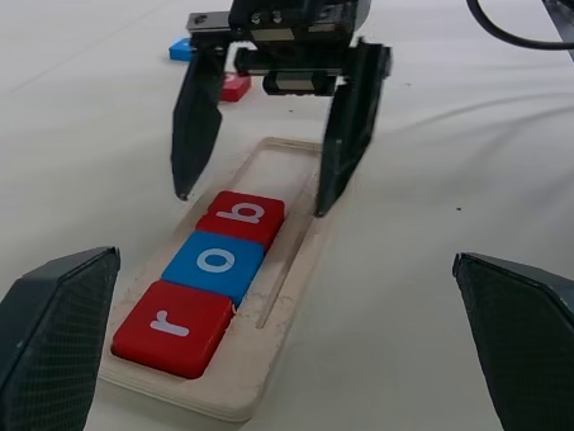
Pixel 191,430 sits 143 mm from the camera.
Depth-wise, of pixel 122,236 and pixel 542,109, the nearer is pixel 122,236.
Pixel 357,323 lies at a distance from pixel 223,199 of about 78 mm.
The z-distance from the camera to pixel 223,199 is 216 mm.
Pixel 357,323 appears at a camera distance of 184 mm.
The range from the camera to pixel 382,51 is 208 mm.
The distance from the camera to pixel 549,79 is 381 mm.
